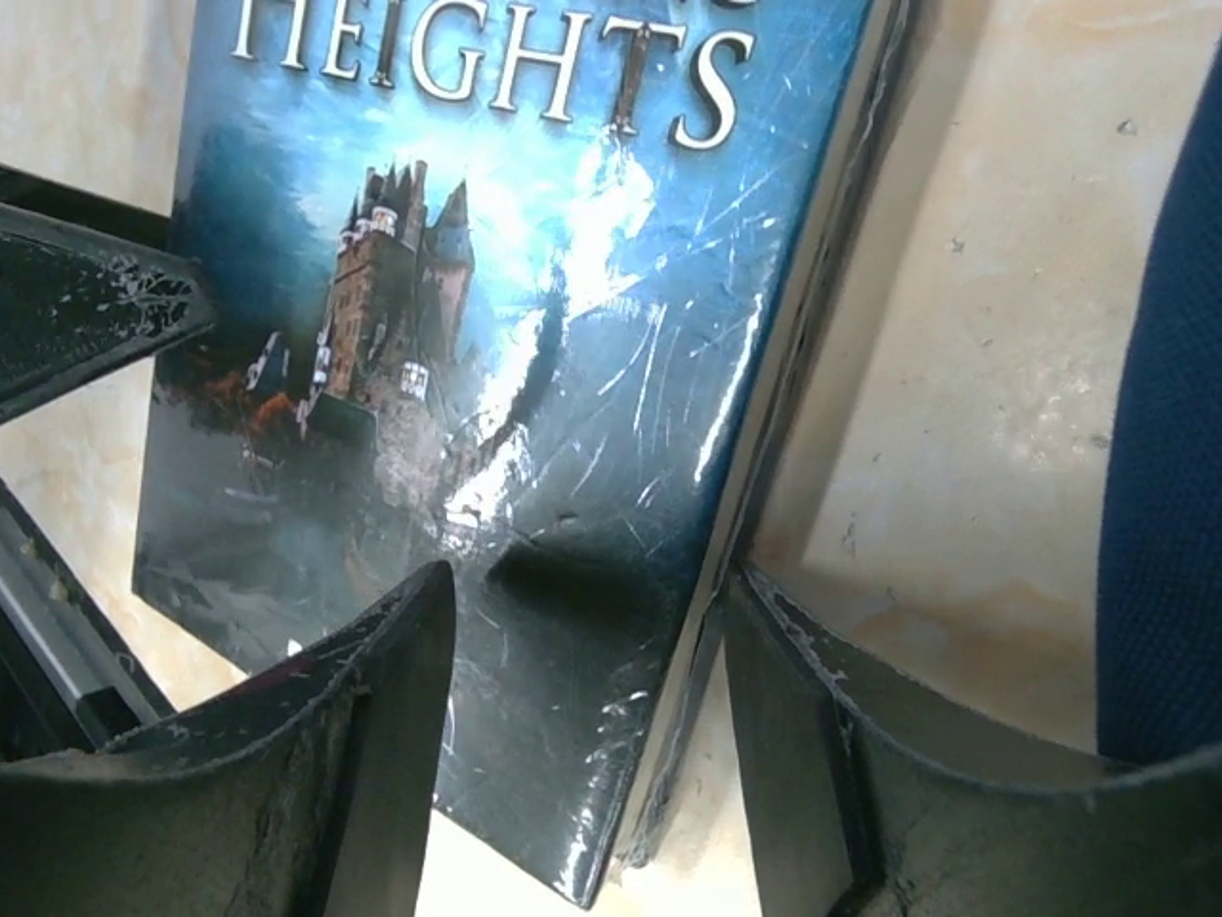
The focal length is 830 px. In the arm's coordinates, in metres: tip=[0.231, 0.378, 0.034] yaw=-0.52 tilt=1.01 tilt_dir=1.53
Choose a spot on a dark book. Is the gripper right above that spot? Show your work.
Dark book: pixel (512, 214)
Where the gripper would land: (589, 577)
Error right in the image ~ -0.009 m
Error up in the image ~ 0.064 m
Image right, in the arm's axes = (cos(yaw), sin(yaw)) = (cos(-0.52), sin(-0.52)) = (0.868, -0.497)
Image up, in the arm's axes = (-sin(yaw), cos(yaw)) = (0.497, 0.868)
Move = error right * image right + error up * image up = -0.009 * (0.868, -0.497) + 0.064 * (0.497, 0.868) = (0.024, 0.060) m
Goal = tip + move = (0.231, 0.378) + (0.024, 0.060) = (0.255, 0.438) m
Distance to move = sqrt(0.024**2 + 0.060**2) = 0.065 m
Lined up (within 0.02 m)? 0.065 >= 0.02, so no
